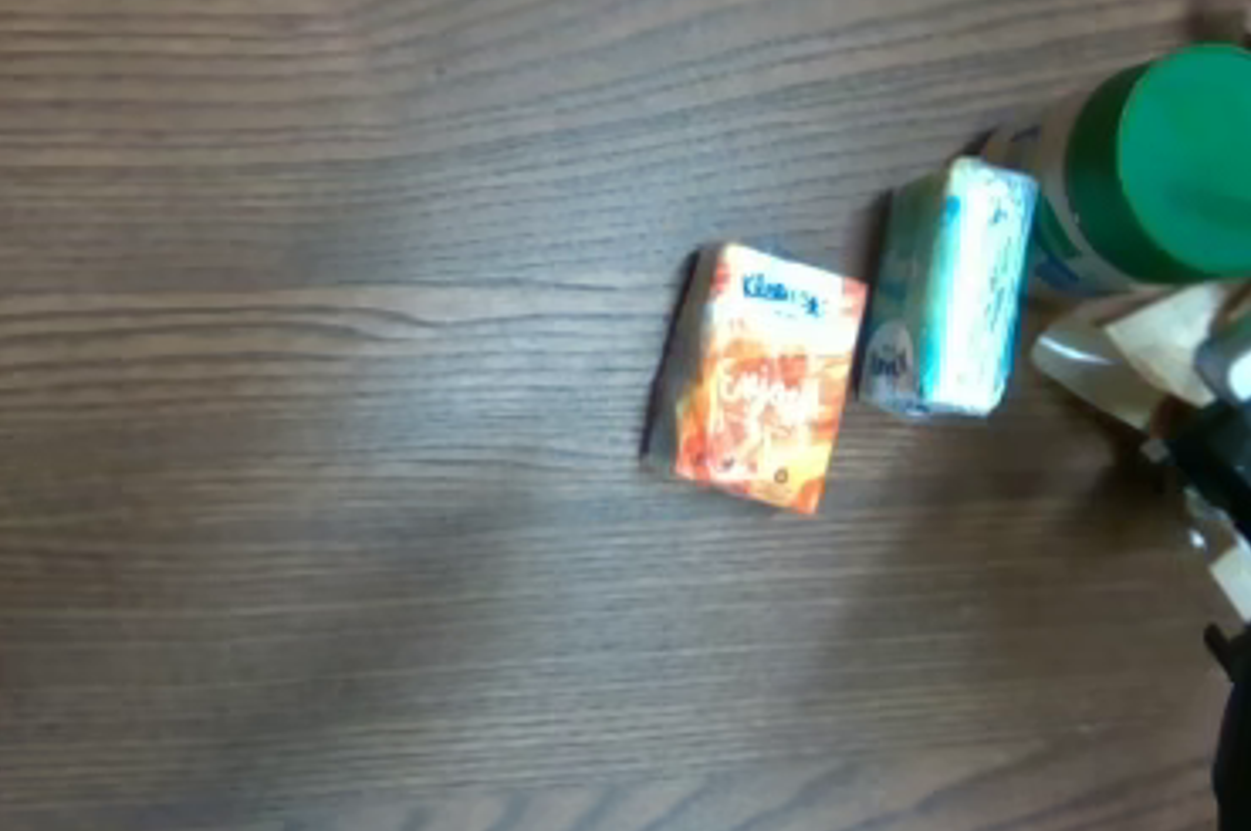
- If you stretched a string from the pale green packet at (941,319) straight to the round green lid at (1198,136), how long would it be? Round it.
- 0.08 meters
